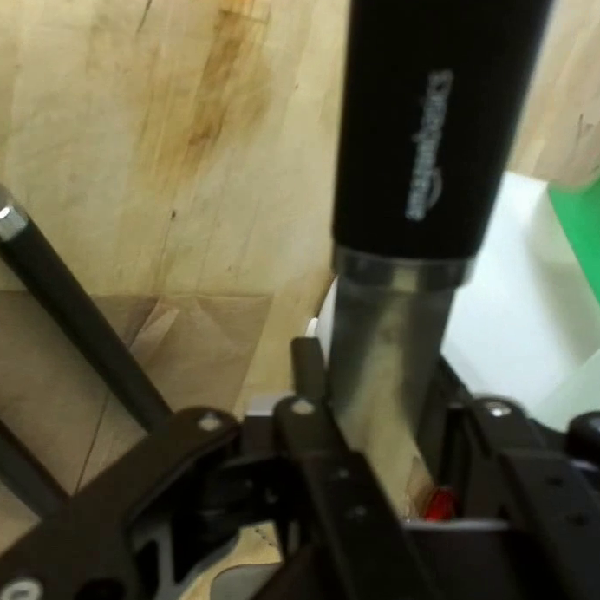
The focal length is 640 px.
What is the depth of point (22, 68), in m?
0.190
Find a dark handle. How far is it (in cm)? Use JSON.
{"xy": [28, 254], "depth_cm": 18.8}
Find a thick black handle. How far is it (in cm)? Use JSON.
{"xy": [440, 48], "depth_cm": 9.6}
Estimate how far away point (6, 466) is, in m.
0.222
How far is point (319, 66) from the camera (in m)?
0.267
